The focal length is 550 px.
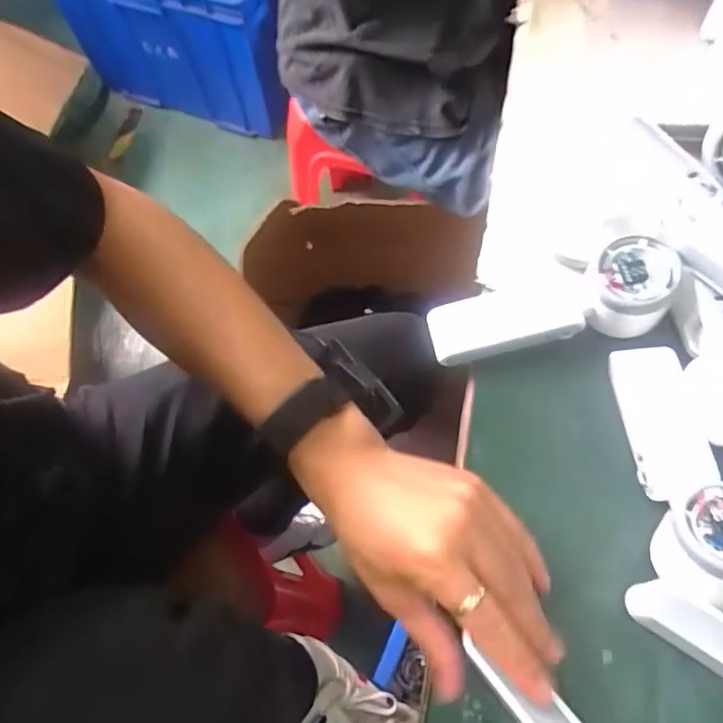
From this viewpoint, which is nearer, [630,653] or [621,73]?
[630,653]

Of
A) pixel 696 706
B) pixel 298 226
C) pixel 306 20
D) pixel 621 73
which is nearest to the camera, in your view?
pixel 696 706

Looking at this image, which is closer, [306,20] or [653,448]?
[653,448]

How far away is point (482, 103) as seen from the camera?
0.708 m

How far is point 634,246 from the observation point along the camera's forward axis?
0.375 m

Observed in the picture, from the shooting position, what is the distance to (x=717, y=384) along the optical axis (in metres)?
0.360

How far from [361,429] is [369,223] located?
0.637 m

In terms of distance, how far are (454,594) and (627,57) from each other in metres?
0.546

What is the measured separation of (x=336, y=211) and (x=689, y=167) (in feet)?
1.901

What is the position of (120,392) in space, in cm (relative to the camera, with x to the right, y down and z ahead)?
(-24.8, 3.3, 57.9)

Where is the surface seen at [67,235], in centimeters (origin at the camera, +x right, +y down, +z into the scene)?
(-17.2, -7.3, 33.7)

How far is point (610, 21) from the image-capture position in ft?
1.830

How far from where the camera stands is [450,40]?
27.98 inches

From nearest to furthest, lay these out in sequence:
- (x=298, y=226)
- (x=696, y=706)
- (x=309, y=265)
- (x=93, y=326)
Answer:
1. (x=696, y=706)
2. (x=298, y=226)
3. (x=309, y=265)
4. (x=93, y=326)

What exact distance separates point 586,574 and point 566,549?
1.9 centimetres

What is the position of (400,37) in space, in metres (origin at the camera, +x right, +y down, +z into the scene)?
(0.050, -0.407, 0.725)

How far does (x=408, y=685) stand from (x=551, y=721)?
48.5 cm

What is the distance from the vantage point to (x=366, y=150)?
0.824 m

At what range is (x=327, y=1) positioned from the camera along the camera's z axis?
719 mm

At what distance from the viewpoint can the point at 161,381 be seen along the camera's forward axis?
1.913 feet

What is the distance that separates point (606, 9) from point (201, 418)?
0.573 metres

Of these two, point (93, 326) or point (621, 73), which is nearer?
point (621, 73)

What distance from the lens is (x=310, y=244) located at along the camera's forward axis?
3.313 ft
